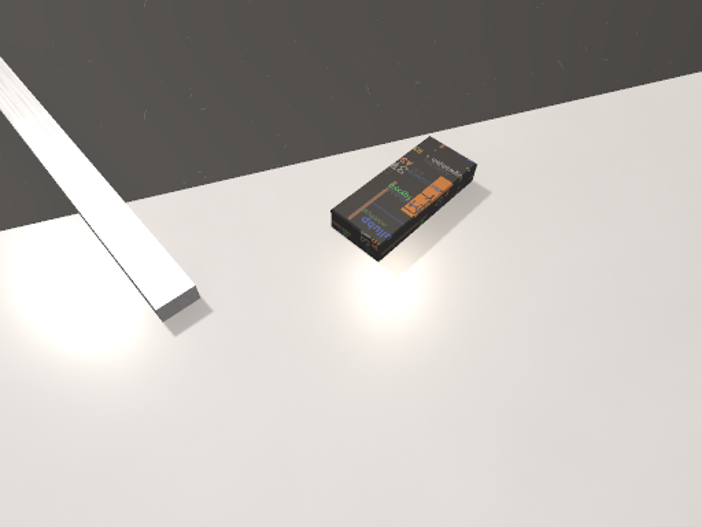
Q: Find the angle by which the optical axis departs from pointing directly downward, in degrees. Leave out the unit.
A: 36
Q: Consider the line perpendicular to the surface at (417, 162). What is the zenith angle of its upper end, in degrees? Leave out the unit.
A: 0
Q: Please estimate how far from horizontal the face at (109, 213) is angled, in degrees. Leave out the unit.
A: 0
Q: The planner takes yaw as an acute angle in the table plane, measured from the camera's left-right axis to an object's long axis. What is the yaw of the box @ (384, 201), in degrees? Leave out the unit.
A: 47
